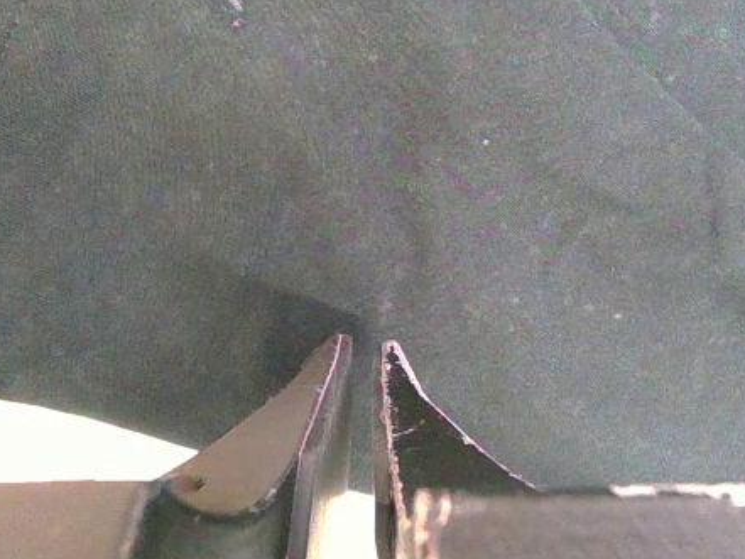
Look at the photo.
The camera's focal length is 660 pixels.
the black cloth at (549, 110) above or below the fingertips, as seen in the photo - above
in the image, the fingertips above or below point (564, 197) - below
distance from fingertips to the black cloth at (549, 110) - 7.2cm
